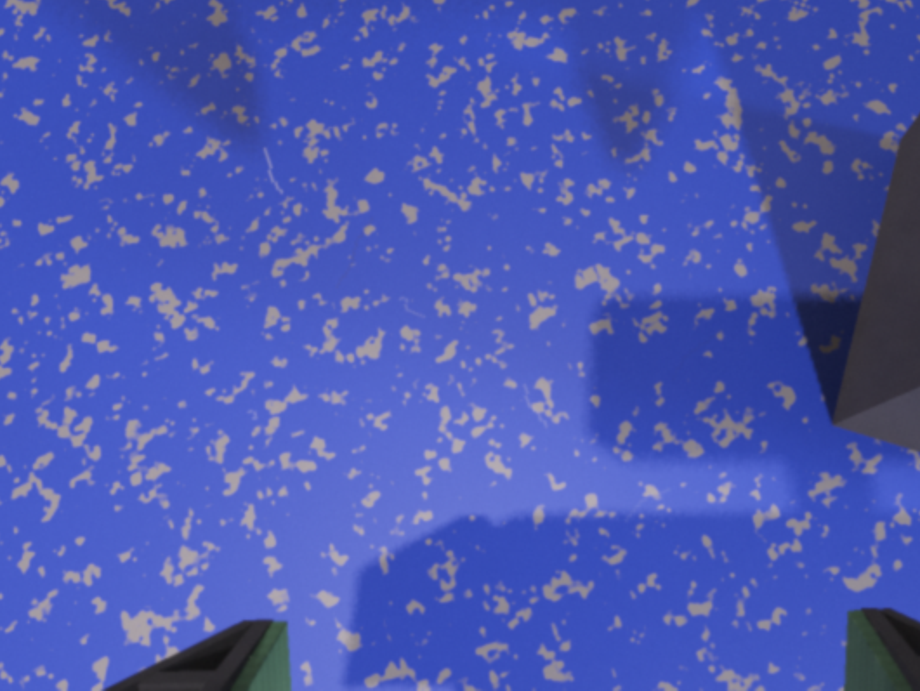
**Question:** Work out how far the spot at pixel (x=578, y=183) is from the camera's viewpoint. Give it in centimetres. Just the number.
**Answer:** 18.3

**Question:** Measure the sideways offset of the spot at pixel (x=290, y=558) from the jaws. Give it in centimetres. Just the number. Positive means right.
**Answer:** -5.4

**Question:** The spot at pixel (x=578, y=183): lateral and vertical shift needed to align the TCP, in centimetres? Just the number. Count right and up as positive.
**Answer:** 0.3, 4.9

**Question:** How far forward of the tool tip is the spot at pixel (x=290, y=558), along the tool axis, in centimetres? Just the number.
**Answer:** 6.8

